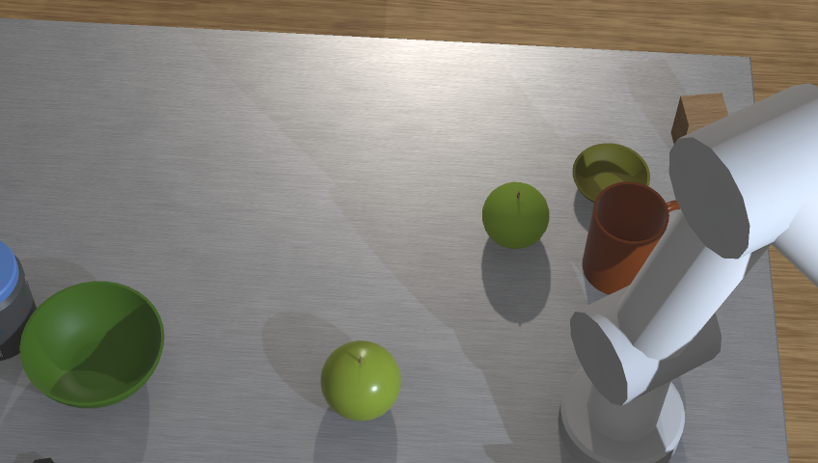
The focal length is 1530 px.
[INFO] the bowl at column 608, row 168 camera range: 1.66 m
[INFO] closer one (the surface at column 712, row 126, the mug at column 628, row 222): the surface at column 712, row 126
[INFO] the surface at column 777, row 257 vs the surface at column 813, row 213 nearer: the surface at column 813, row 213
[INFO] 3D distance between the bowl at column 608, row 168 and the mug at column 628, row 222: 0.10 m
[INFO] estimated depth of the surface at column 692, row 128: 1.63 m
